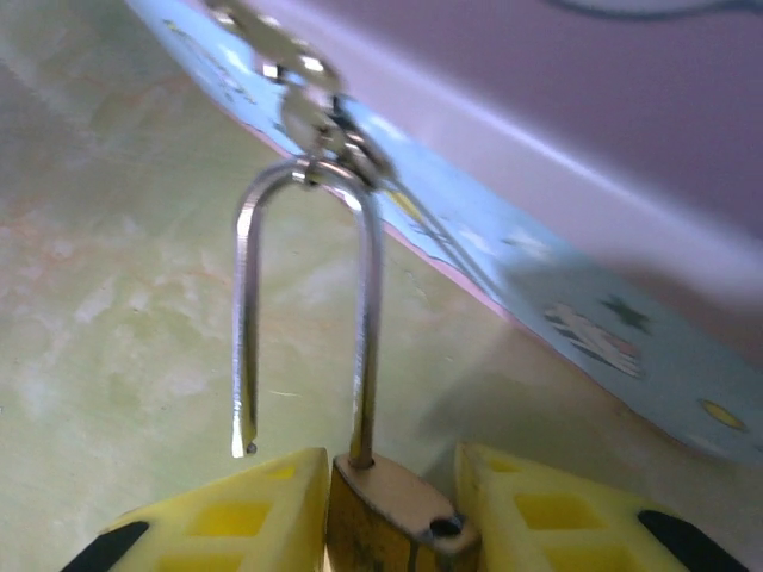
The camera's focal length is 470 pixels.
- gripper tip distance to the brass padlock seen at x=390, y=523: 21 mm
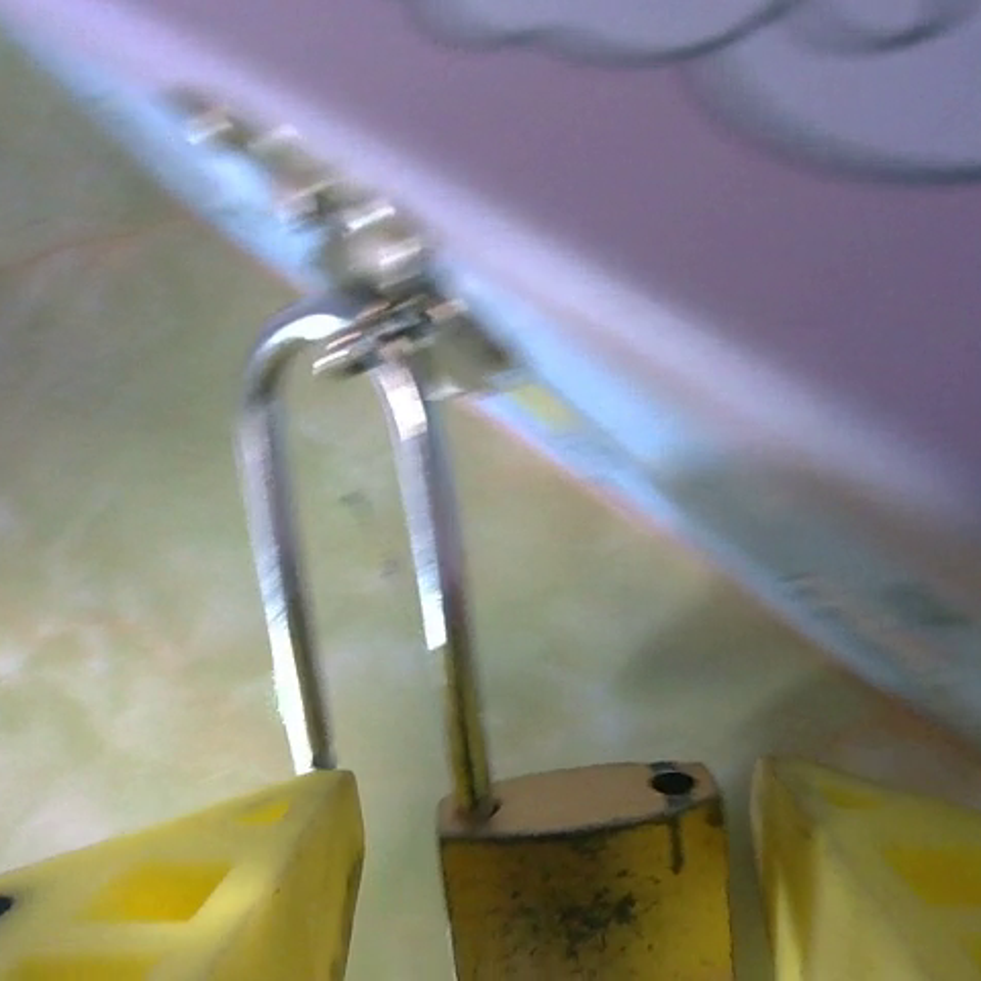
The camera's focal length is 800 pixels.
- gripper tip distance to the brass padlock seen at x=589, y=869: 15 mm
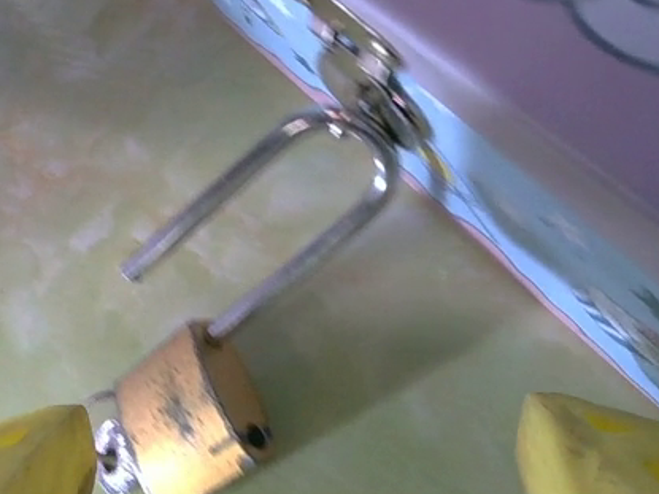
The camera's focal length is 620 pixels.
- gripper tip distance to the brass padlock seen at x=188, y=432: 32 mm
